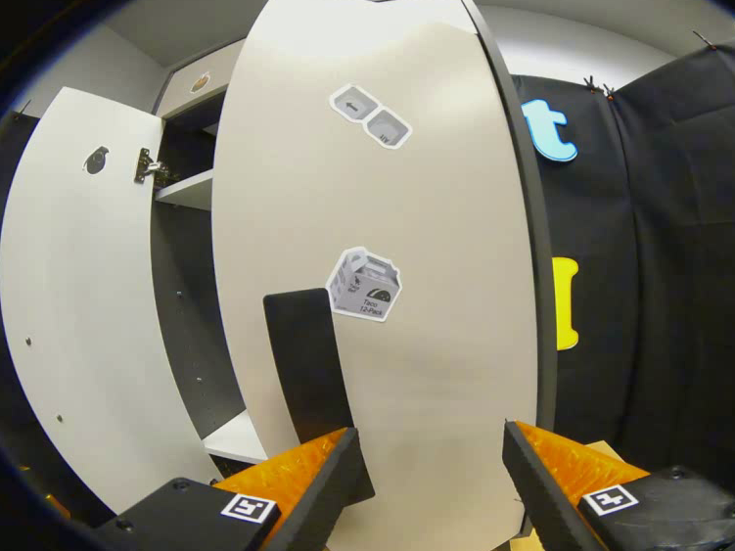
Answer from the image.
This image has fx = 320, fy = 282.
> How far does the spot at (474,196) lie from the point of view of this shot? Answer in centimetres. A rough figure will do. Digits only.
27
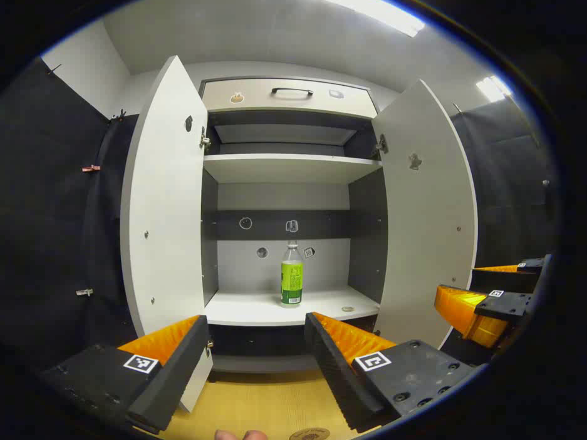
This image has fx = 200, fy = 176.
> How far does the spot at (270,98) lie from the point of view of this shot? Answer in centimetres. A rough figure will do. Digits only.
47
